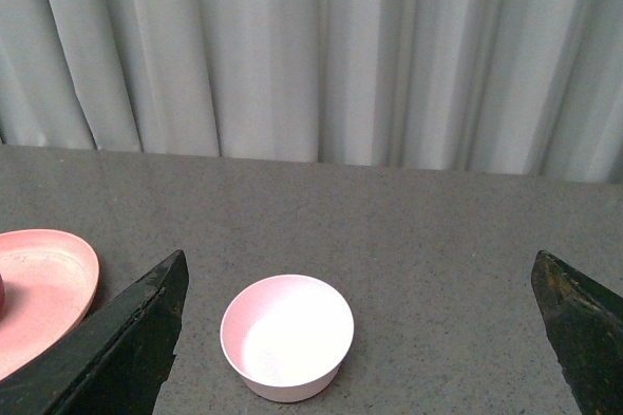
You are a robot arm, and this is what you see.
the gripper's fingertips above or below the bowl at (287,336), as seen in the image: above
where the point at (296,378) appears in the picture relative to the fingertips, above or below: below
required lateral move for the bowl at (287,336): left
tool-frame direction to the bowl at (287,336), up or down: down
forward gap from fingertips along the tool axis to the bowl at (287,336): 0.205 metres
